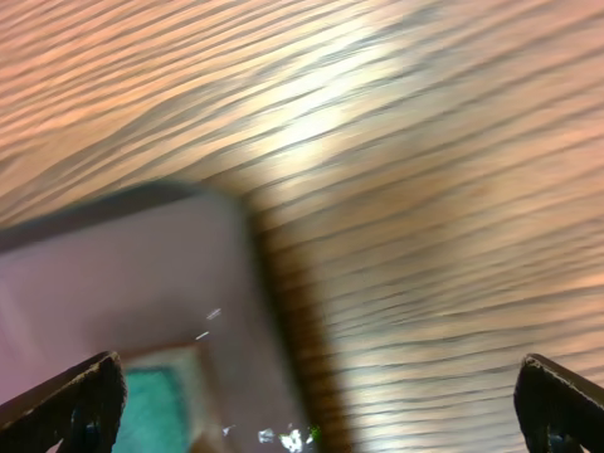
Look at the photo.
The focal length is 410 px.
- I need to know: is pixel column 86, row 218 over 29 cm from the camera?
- No
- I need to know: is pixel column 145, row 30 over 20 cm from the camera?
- No
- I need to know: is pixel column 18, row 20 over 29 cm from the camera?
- No
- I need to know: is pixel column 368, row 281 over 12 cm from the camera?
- Yes
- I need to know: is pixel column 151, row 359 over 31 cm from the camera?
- No
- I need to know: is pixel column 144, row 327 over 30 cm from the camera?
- No
